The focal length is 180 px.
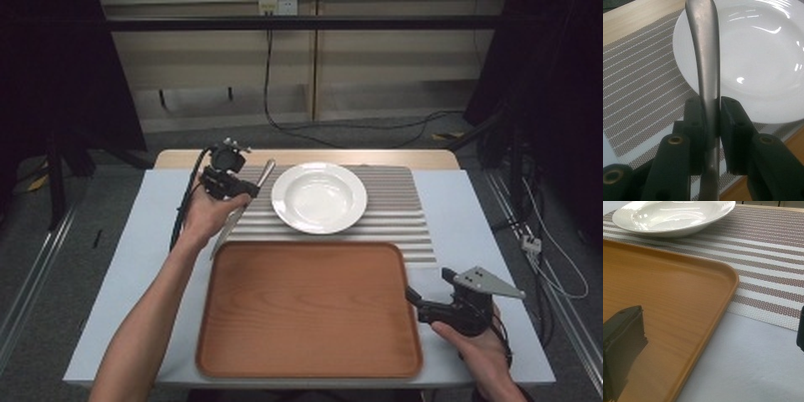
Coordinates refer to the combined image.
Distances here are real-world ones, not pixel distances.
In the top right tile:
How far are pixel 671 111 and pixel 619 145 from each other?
70mm

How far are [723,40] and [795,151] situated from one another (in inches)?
6.64

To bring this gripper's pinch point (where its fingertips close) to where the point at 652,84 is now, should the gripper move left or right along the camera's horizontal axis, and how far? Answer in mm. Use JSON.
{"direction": "left", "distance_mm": 69}

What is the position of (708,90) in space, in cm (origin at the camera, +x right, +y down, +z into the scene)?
(0.2, -0.5, 9.6)

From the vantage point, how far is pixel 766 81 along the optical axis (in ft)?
0.797

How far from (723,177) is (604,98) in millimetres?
169

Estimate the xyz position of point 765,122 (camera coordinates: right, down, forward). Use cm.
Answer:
(6.3, 2.3, 19.0)

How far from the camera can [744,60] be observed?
254 mm

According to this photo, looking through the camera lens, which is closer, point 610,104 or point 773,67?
point 610,104

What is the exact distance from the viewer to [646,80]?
0.234 m

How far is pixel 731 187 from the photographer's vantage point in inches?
7.37

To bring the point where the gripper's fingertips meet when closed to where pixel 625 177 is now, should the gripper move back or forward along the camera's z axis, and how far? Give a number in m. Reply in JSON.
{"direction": "back", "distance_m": 0.060}

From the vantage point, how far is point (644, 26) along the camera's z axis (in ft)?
0.962

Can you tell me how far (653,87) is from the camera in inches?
9.10

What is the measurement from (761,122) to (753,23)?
160mm

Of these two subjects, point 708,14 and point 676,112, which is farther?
point 676,112

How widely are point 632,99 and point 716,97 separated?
157 millimetres

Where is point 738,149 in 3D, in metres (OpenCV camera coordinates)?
(0.014, 0.020, 0.077)

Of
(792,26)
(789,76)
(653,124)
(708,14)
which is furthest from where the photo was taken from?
(792,26)

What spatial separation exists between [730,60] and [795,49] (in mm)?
92

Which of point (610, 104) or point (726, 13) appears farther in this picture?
point (726, 13)

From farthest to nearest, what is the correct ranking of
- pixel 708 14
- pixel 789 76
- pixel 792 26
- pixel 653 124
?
1. pixel 792 26
2. pixel 789 76
3. pixel 653 124
4. pixel 708 14

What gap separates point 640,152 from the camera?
198mm

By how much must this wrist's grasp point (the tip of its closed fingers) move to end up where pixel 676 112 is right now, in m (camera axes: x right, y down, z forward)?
(-0.037, 0.007, 0.107)

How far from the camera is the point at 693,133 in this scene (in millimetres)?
75

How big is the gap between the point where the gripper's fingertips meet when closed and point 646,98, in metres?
0.134

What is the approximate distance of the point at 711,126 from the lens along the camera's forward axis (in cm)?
9.6
